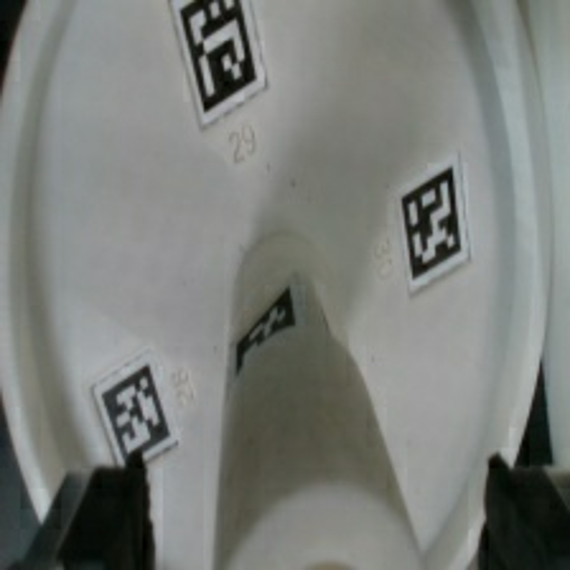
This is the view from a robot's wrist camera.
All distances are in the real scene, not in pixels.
What is the direct line distance between pixel <477, 59> and pixel <357, 199>?
5 cm
distance from pixel <240, 24> to pixel <29, 388>?
11 cm
Distance from camera to pixel <29, 388>: does it exceed 10 cm? Return a boolean.
true
Are the camera and pixel <357, 199> separated by more than 10 cm? Return a boolean.
true
At what distance from the camera does pixel <113, 347> appear?
16 cm
Next, the distance between pixel <92, 146> and pixel <113, 347>.
4 cm
